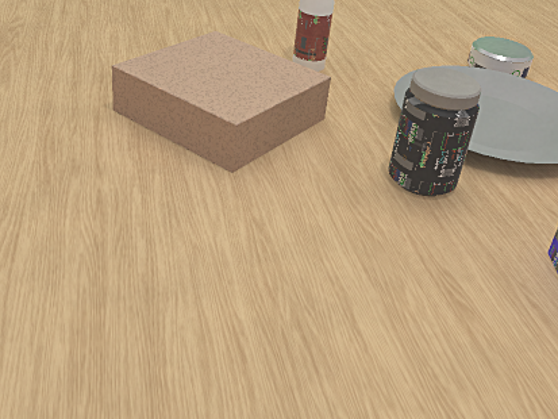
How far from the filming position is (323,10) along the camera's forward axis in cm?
78.5

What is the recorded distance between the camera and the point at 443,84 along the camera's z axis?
576 millimetres

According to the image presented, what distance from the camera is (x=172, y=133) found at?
0.65m

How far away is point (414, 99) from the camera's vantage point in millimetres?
583

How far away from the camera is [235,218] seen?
22.31 inches

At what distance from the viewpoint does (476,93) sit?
1.863 ft

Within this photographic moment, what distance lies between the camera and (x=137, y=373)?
427 millimetres

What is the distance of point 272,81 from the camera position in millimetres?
673

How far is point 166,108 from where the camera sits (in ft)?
2.10
